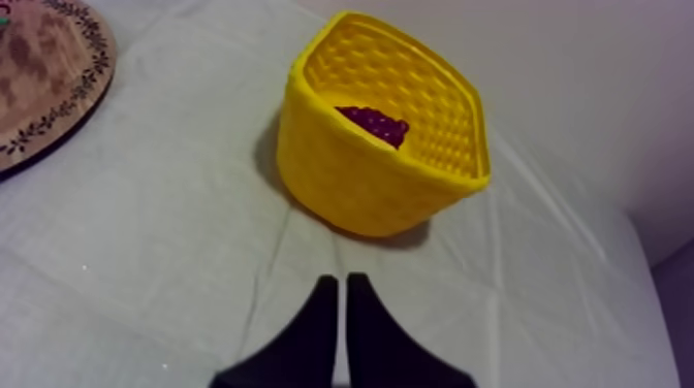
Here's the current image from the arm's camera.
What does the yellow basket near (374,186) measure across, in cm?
roughly 16 centimetres
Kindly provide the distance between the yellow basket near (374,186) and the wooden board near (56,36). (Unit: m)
Somewhere around 0.36 metres.
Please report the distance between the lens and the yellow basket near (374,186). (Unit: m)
I'd say 0.29 metres.
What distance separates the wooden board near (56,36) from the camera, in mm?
I'd estimate 307 millimetres.
